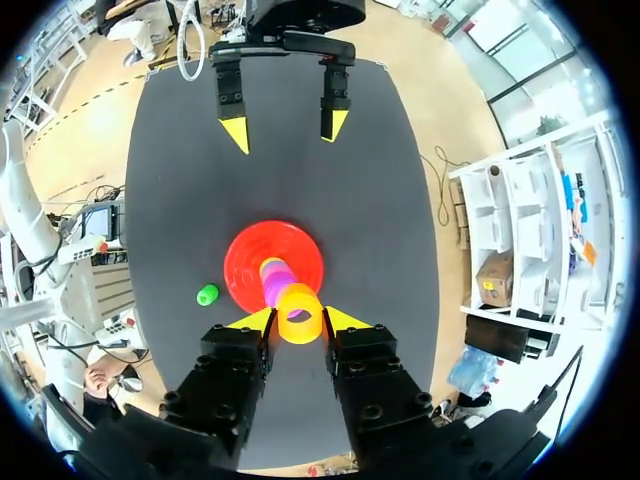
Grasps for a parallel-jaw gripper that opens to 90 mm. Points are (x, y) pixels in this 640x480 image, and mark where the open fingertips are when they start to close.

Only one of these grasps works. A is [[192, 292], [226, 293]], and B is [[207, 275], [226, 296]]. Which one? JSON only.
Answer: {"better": "A", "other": "slips"}

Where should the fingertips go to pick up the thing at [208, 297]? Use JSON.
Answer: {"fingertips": [[199, 283], [219, 303]]}

